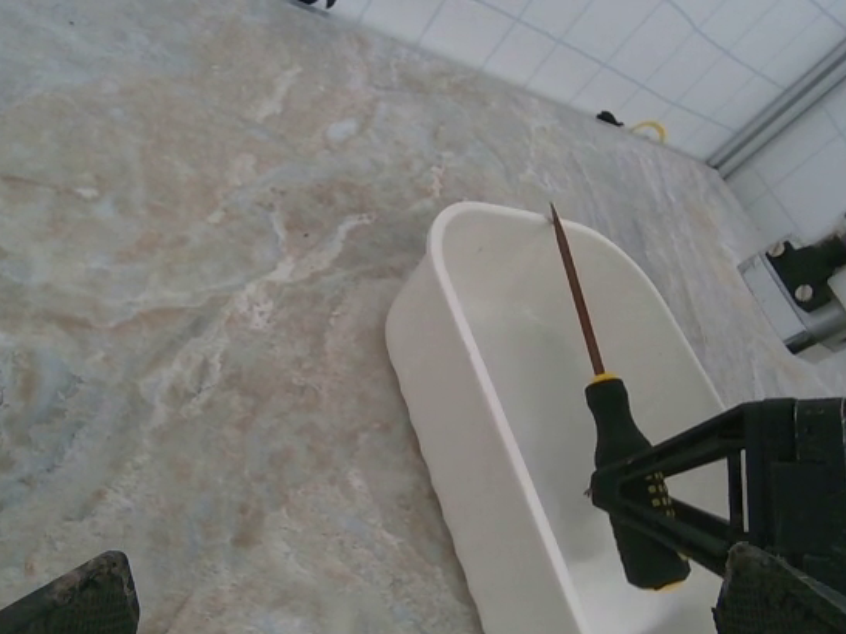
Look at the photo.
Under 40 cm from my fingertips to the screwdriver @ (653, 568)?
Yes.
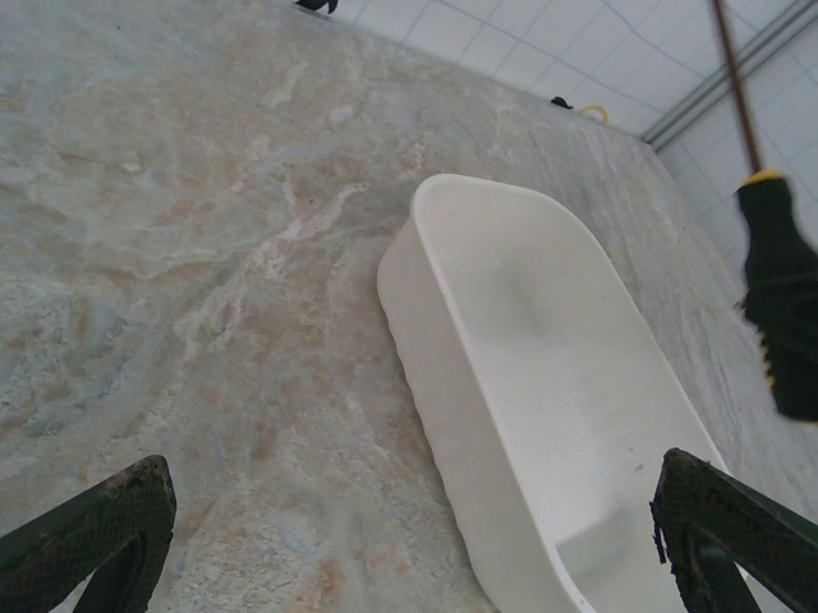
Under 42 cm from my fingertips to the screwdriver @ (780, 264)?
Yes.
